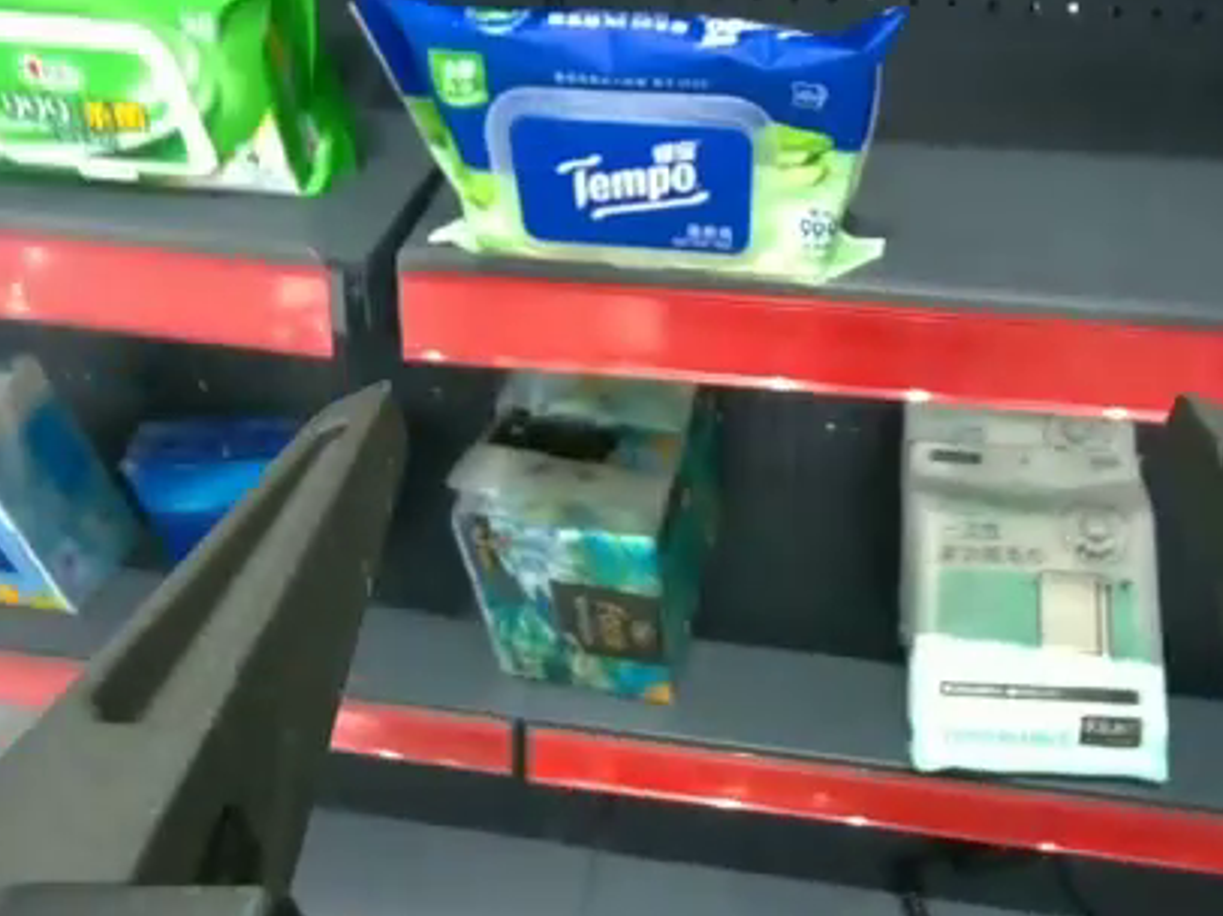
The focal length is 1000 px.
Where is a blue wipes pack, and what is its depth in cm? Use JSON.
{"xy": [646, 137], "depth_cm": 37.7}
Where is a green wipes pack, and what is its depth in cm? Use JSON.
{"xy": [97, 46], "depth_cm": 41.3}
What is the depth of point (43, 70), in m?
0.42
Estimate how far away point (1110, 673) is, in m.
0.68
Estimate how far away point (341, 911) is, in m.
0.95
